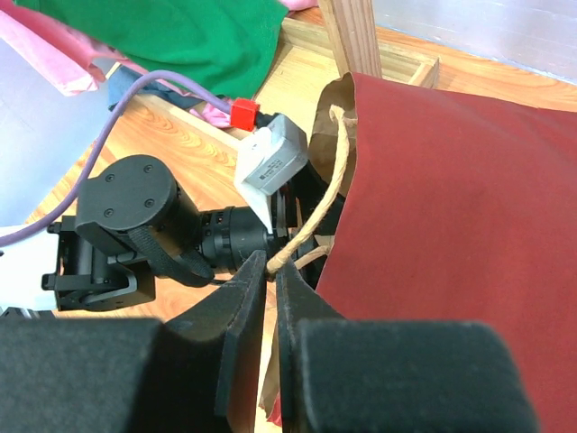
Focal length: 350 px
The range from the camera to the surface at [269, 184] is 23.2 centimeters.
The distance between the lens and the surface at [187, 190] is 57.9 centimeters.
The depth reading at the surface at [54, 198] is 69.1 centimeters.
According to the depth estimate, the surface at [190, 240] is 25.3 centimeters from the camera.
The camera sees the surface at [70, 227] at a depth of 27.7 centimeters.
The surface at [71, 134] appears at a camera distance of 73.5 centimeters.
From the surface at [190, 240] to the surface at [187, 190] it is 34.4 centimeters.
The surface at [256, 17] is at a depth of 57.8 centimeters.
